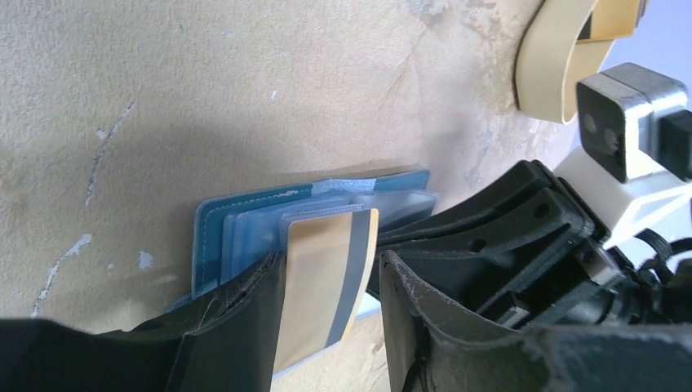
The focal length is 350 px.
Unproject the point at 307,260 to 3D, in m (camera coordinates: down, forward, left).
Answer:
(0.028, 0.162, 0.020)

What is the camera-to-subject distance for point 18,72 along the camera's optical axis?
0.293ft

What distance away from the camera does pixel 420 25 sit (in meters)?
0.20

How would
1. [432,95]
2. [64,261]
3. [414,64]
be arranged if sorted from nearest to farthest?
[64,261], [414,64], [432,95]

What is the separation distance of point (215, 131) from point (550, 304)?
168 mm

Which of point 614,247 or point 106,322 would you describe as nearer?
point 106,322

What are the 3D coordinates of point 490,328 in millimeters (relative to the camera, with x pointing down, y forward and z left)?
(26, 69, -28)

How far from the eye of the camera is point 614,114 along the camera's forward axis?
0.14m

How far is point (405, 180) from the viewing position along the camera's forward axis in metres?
0.23

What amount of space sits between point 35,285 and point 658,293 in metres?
0.27

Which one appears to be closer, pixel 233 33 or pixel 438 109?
pixel 233 33

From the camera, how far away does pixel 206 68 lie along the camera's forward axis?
122mm

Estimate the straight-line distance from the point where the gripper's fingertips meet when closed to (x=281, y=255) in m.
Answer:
0.02

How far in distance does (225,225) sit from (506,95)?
0.28 meters

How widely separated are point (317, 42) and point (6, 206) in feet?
0.40

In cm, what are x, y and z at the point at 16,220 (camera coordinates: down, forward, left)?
(0.6, 9.9, 9.5)

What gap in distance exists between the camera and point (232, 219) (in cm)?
14.2

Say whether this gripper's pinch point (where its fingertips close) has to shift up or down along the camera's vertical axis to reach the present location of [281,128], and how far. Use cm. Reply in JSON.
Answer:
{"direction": "up", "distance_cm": 5.6}

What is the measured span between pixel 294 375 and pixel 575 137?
56.9 centimetres

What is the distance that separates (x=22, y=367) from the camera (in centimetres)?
3.1

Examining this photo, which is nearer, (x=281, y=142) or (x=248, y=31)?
(x=248, y=31)

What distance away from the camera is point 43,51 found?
92mm

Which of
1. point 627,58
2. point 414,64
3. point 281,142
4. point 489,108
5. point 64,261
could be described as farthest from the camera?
point 627,58

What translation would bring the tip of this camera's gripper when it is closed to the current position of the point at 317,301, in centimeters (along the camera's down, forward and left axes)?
(2.6, 2.6, 0.9)

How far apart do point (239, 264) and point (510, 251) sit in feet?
0.42

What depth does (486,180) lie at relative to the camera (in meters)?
0.35

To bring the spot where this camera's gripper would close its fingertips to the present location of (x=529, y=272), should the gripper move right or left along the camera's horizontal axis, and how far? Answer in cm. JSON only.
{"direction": "right", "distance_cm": 9.2}
